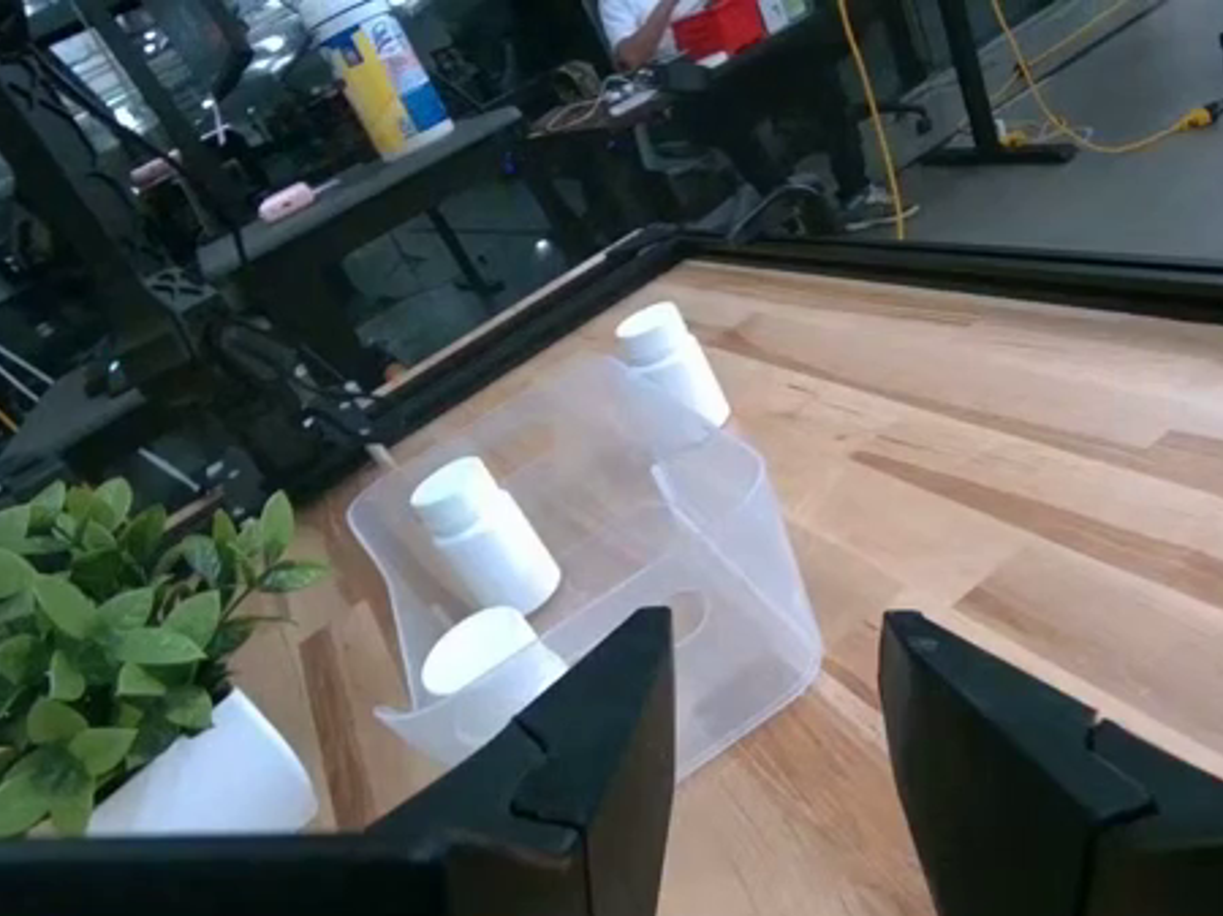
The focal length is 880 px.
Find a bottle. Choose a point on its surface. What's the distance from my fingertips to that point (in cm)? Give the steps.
Where the fingertips would meet: pixel (791, 640), depth ≈ 10.9 cm
Bottle: pixel (487, 542), depth ≈ 38.5 cm
Ahead = object depth − fingertip depth = 38.5 − 10.9 = 27.6 cm
Right of the fingertips ≈ -10.7 cm
Down from the fingertips ≈ 0.4 cm
Distance = √(ahead² + right² + down²) = √(27.6² + (-10.7)² + 0.4²) = 29.6 cm
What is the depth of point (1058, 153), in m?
3.323
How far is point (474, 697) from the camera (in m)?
0.254
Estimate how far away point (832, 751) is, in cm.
27.9
